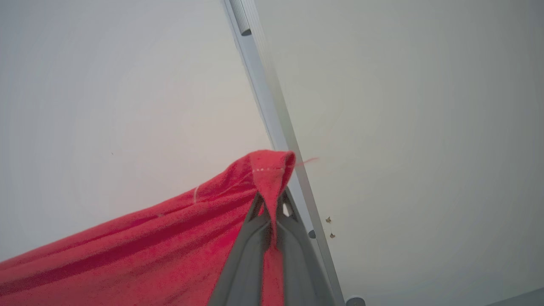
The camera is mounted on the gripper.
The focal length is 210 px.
Comparing point (176, 68) and point (369, 292), the smaller distance from the camera belongs to point (176, 68).
The scene depth at point (443, 236) is 18.4 in.
From the viewpoint of this photo, point (336, 267) is 18.8 in away.
The segment joining point (347, 288) and point (151, 107) has a length of 23.4 in.
Seen from the camera, point (181, 109) lies at a depth of 16.6 in.
Point (347, 288) appears at a camera distance of 19.5 in.
Straight-line distance, point (369, 292) to point (176, 68): 26.1 in.
Point (151, 107) has a depth from the camera of 16.1 in.
